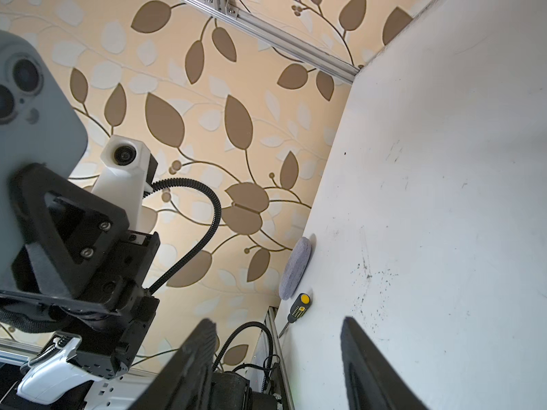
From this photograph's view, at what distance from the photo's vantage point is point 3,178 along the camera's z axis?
11.8cm

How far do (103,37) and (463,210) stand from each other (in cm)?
87.9

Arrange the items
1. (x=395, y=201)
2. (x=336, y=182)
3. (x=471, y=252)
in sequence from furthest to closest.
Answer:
1. (x=336, y=182)
2. (x=395, y=201)
3. (x=471, y=252)

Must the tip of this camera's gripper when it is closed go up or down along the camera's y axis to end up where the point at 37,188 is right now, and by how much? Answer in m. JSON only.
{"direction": "up", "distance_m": 0.057}

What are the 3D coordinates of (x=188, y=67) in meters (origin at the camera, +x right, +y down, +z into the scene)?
(-0.243, -0.372, 0.658)

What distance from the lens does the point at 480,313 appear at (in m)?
0.180

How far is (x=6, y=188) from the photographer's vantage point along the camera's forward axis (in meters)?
0.121

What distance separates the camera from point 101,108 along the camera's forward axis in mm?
637

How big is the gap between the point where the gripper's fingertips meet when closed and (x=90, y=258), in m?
0.153

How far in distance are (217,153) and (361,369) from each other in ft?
2.207

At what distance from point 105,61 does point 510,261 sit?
888 millimetres

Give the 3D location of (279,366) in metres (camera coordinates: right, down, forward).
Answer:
(0.014, 0.326, 0.506)

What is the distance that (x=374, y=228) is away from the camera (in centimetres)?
34.5

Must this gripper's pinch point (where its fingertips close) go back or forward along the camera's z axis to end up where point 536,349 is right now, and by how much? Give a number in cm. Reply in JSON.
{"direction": "forward", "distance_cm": 4.9}

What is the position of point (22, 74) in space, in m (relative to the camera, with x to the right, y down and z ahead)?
(-0.124, -0.061, 0.115)

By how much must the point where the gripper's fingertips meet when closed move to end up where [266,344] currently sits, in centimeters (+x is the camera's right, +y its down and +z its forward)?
(-1.9, 30.7, 53.8)

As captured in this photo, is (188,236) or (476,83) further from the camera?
(188,236)

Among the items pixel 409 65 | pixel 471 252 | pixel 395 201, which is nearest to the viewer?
pixel 471 252

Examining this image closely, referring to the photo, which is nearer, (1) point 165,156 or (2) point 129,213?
(2) point 129,213

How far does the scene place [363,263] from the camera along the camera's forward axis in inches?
13.54

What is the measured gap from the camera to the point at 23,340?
0.665 metres

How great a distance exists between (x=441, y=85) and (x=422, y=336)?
0.292 meters

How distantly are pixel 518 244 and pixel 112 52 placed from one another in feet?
2.897

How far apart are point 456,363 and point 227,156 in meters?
0.634

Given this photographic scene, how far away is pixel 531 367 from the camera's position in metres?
0.145

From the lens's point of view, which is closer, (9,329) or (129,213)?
(129,213)

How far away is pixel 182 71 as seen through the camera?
65.7 centimetres
